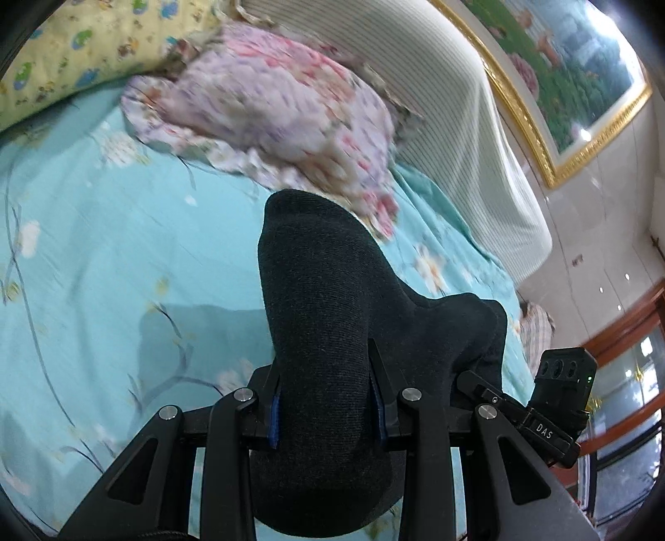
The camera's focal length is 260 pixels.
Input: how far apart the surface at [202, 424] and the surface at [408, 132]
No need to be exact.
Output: The 3D distance between the surface at [202, 424] and the surface at [408, 132] comes to 545 mm.
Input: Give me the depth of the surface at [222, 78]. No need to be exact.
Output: The surface at [222, 78] is at a depth of 229 mm.
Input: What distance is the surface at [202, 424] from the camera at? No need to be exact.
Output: The range from the camera to the surface at [202, 424] is 67 mm.
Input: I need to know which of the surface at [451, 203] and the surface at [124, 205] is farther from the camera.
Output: Given the surface at [451, 203] and the surface at [124, 205], the farther one from the lens is the surface at [451, 203].
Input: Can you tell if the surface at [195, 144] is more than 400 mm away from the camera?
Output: no
